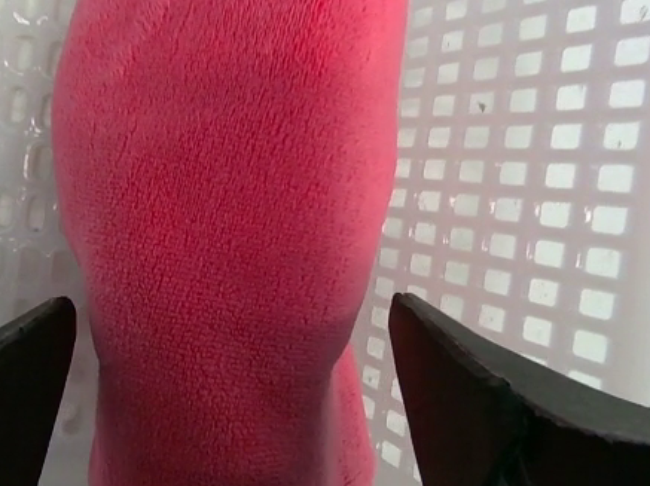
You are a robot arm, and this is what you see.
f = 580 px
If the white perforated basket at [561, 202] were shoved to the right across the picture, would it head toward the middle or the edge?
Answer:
the edge
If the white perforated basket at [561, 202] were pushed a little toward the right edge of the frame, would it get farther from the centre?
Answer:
yes
